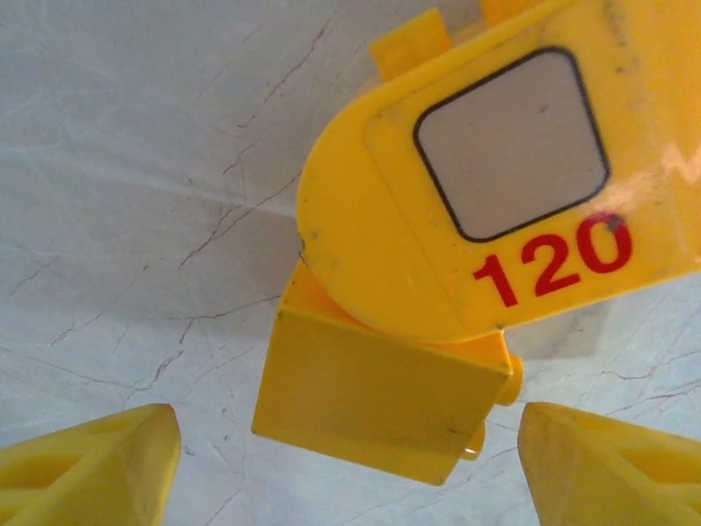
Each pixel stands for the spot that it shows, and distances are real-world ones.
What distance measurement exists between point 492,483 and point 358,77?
118 millimetres

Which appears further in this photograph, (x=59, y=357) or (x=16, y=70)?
(x=59, y=357)

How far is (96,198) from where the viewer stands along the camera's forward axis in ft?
0.317

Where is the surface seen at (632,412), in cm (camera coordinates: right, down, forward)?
(7.2, 3.7, 10.6)

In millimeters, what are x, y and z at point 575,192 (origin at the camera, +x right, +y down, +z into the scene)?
(28, -9, 51)

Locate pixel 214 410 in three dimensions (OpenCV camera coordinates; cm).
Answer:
(-3.8, 4.3, 12.6)

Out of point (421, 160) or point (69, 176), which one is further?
point (69, 176)

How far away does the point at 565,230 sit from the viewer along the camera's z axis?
0.053 metres

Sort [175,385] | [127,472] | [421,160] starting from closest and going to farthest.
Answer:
1. [421,160]
2. [127,472]
3. [175,385]

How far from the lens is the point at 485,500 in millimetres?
130

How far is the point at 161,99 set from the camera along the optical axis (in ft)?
0.275

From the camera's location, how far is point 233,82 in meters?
0.080

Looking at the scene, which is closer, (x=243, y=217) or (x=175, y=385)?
(x=243, y=217)

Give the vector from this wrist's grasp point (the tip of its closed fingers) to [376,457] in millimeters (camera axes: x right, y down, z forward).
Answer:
(5, 1, -13)

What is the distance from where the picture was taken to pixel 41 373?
0.423 feet

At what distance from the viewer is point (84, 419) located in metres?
0.137

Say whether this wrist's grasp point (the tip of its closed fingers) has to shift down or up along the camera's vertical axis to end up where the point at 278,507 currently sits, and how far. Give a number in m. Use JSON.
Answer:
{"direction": "down", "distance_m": 0.049}

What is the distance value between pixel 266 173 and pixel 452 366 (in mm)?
52

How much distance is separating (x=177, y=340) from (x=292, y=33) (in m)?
0.081

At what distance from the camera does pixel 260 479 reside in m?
0.141

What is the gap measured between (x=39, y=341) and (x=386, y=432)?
0.347 ft

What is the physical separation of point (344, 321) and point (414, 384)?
16mm

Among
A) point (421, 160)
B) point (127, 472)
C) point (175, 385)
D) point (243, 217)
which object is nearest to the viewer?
point (421, 160)

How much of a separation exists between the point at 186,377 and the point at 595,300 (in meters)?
0.105

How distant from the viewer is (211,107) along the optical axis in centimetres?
8.3

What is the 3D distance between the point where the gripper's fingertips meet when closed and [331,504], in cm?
6.7

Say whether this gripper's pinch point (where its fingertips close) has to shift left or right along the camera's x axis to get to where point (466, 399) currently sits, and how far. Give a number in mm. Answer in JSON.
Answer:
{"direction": "right", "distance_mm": 19}
